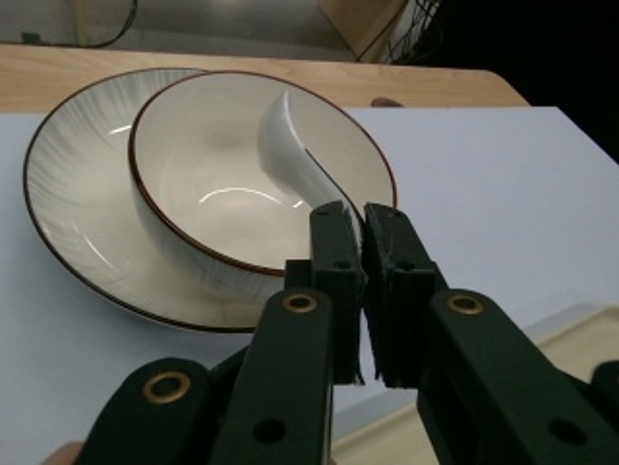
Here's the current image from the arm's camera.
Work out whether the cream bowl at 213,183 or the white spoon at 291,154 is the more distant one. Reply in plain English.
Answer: The cream bowl is farther.
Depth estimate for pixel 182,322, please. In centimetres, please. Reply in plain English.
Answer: That's 16.6 cm.
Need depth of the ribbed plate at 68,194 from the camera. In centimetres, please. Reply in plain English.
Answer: About 20.1 cm.
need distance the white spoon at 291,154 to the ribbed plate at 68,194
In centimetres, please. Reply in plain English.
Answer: About 11.5 cm apart.
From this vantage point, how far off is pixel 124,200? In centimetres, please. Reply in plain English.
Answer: That's 22.1 cm.
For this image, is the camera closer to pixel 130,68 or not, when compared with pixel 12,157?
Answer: no
